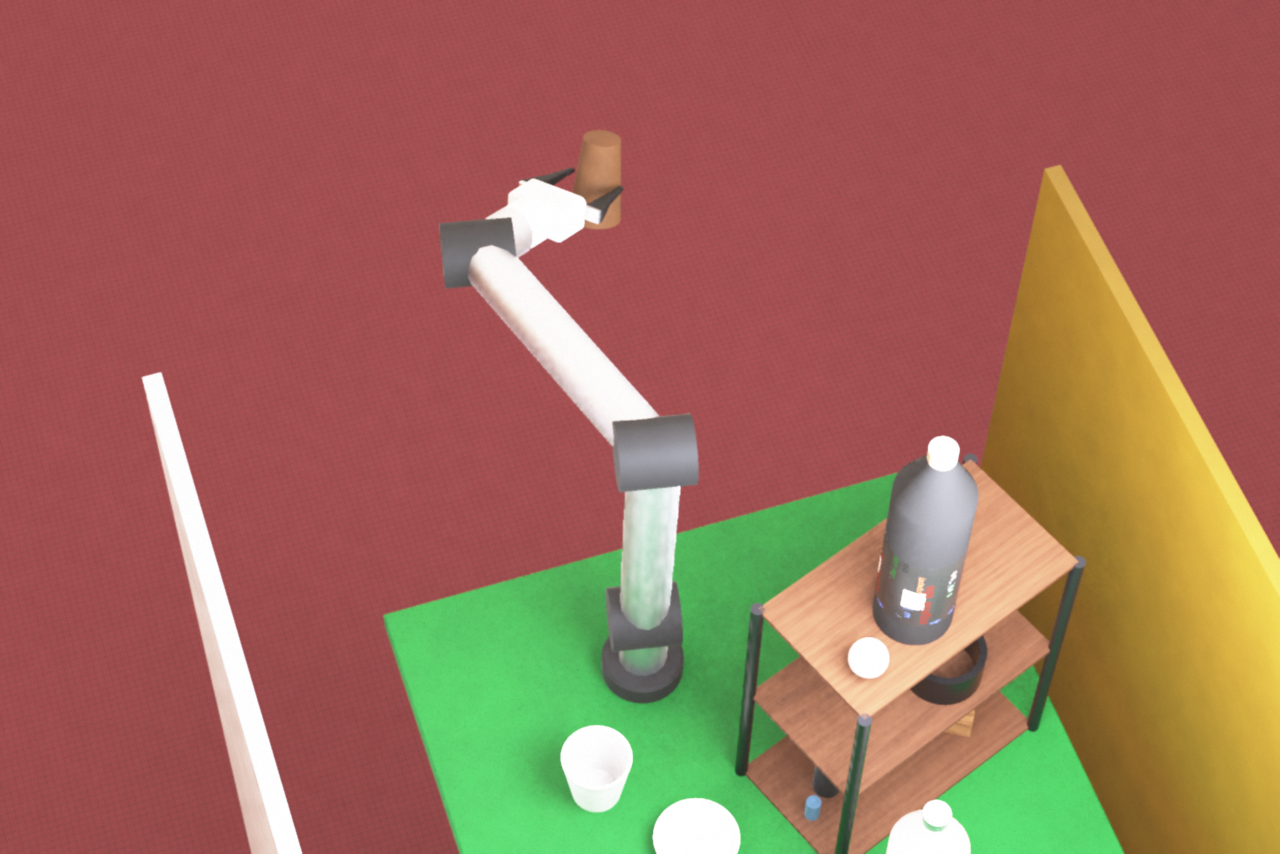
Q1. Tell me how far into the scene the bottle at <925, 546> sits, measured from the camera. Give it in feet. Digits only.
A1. 9.0

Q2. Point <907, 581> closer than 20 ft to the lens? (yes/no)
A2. yes

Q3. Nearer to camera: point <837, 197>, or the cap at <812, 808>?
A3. cap at <812, 808>

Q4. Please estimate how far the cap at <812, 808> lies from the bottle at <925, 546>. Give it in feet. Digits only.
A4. 1.8

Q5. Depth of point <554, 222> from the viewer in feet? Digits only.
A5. 10.4

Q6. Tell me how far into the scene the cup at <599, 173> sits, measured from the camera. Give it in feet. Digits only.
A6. 10.7

